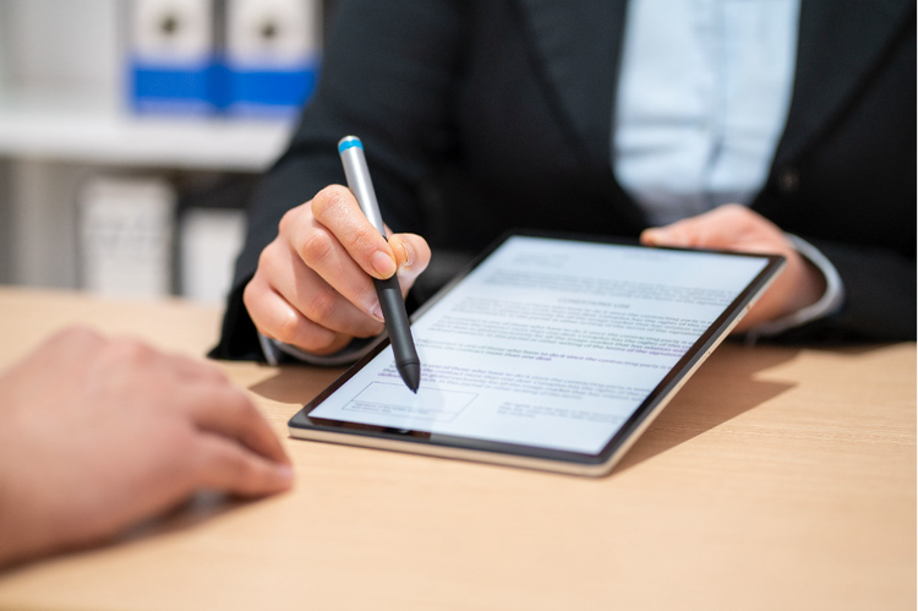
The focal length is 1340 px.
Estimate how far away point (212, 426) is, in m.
0.610
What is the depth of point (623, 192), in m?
1.088
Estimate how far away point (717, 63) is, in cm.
110.5
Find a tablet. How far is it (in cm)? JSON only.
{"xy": [546, 354], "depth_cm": 73.5}
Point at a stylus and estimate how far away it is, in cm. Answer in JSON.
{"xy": [387, 285], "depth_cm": 73.8}
